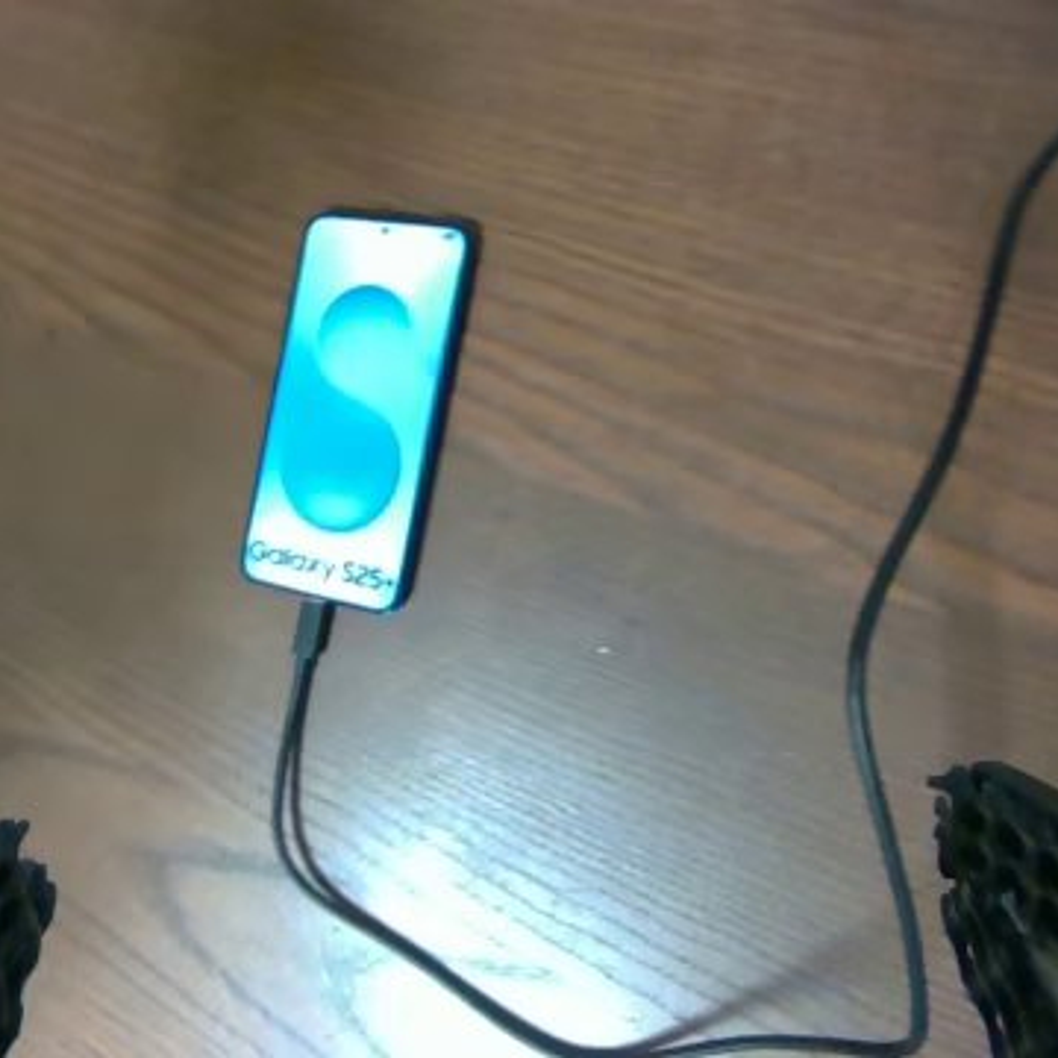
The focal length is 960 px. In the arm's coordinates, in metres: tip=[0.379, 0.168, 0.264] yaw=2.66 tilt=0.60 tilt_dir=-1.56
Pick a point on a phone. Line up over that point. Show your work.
Phone: pixel (386, 263)
Where the gripper would land: (679, 685)
Gap right in the image ≈ -0.112 m
Gap up in the image ≈ 0.167 m
Image right, in the arm's axes = (cos(yaw), sin(yaw)) = (cos(2.66), sin(2.66)) = (-0.886, 0.463)
Image up, in the arm's axes = (-sin(yaw), cos(yaw)) = (-0.463, -0.886)
Move = gap right × image right + gap up × image up = -0.112 × (-0.886, 0.463) + 0.167 × (-0.463, -0.886) = (0.022, -0.200) m
Target = tip + move = (0.379, 0.168) + (0.022, -0.200) = (0.401, -0.032) m
Length of the move = √(0.022² + (-0.200)²) = 0.201 m
Lined up already (within 0.02 m)? 0.201 ≥ 0.02, so no
